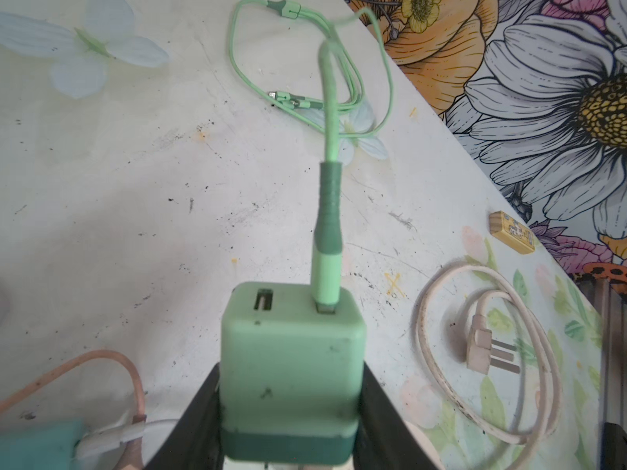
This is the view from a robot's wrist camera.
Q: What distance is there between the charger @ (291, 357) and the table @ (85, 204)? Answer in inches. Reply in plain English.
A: approx 6.7 inches
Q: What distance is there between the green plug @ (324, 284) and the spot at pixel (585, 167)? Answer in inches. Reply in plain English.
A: approx 19.7 inches
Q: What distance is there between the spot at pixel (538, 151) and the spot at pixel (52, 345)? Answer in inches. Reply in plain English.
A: approx 22.6 inches
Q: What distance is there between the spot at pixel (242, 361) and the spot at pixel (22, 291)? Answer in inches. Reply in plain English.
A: approx 6.0 inches
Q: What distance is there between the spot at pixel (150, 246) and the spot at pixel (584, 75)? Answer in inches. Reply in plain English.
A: approx 20.0 inches
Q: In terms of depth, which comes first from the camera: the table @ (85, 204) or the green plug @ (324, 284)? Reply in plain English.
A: Closer: the green plug
